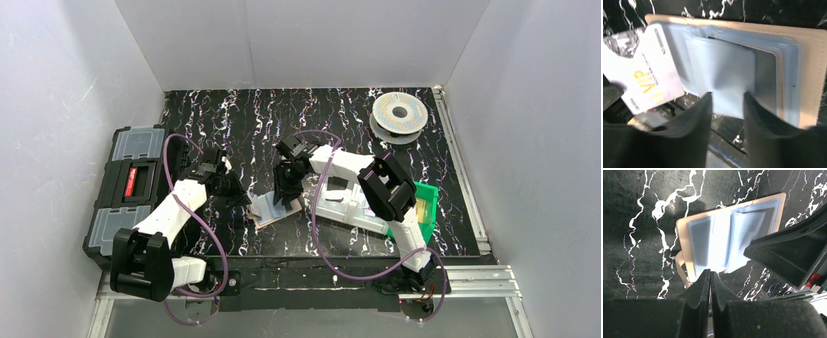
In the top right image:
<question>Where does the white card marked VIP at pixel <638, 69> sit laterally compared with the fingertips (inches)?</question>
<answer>Looks like 3.0 inches left.</answer>
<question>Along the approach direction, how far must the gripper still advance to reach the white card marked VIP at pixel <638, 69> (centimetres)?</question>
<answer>That'd be 1.8 centimetres.</answer>
